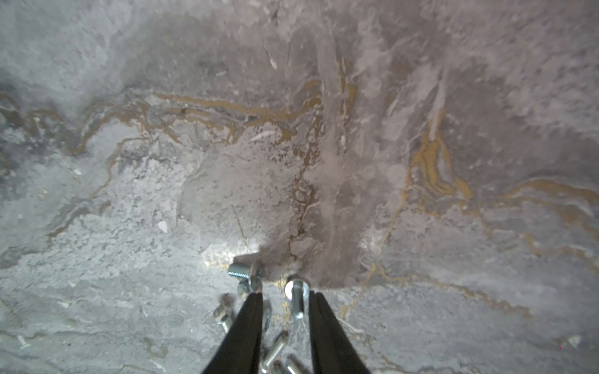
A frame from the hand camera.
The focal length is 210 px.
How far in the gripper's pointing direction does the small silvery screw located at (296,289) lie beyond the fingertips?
1.0 centimeters
